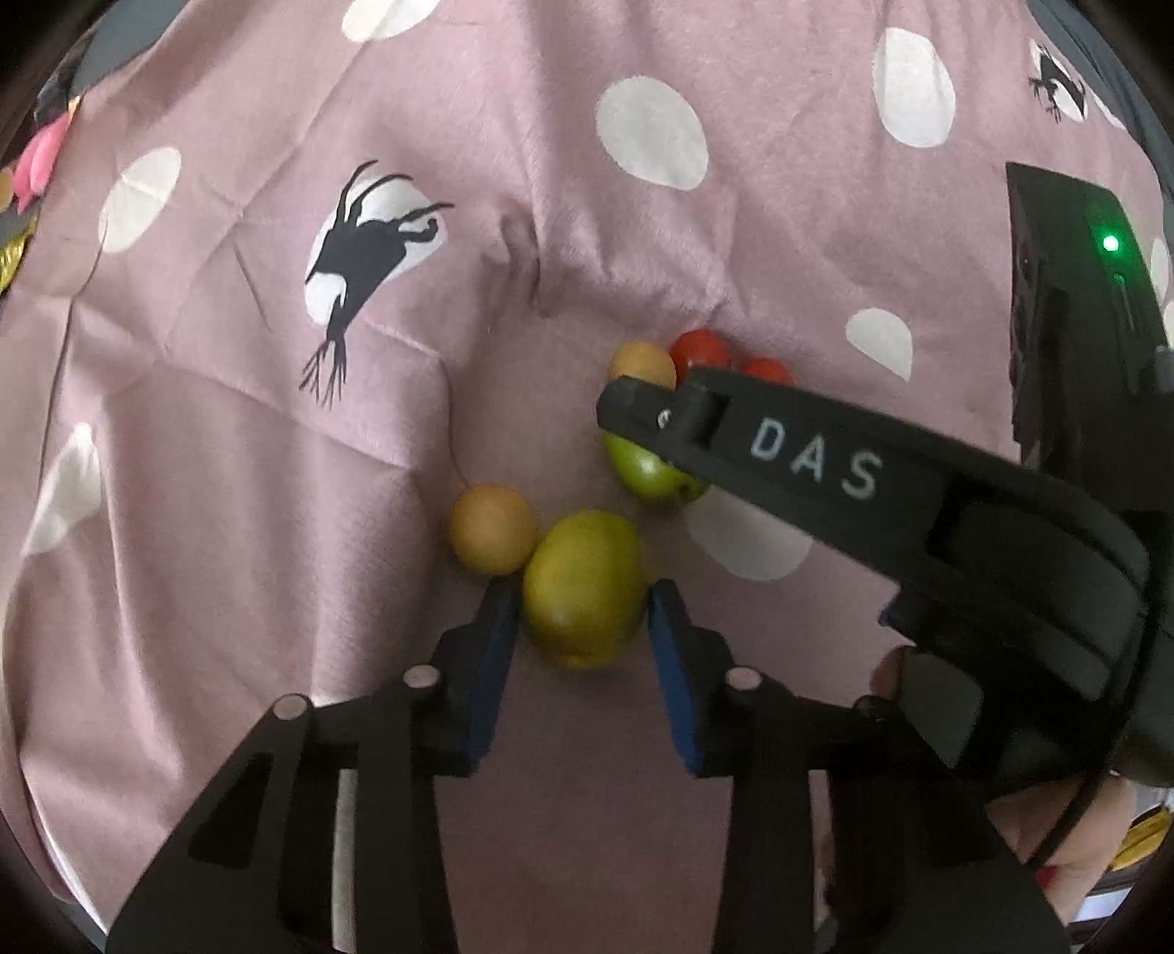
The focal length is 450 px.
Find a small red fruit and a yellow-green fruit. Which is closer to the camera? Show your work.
Small red fruit: at (698, 349), depth ~ 17.2 cm
Yellow-green fruit: at (585, 584), depth ~ 10.7 cm
Comparison: 10.7 < 17.2
Closer: yellow-green fruit
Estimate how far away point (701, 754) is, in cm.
6.3
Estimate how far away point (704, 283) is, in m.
0.172
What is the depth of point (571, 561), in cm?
11.0
